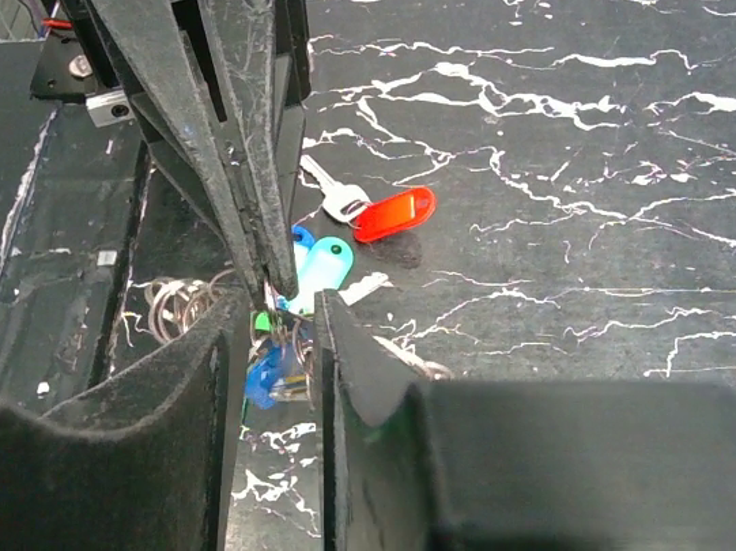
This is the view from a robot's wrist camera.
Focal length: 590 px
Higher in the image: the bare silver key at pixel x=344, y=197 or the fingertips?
The bare silver key at pixel x=344, y=197.
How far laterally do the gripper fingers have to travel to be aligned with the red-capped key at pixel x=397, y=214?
5.5 cm to the right.
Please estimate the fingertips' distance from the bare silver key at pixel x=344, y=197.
Approximately 18.7 cm.
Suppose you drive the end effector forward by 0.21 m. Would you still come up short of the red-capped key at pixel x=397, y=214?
No.
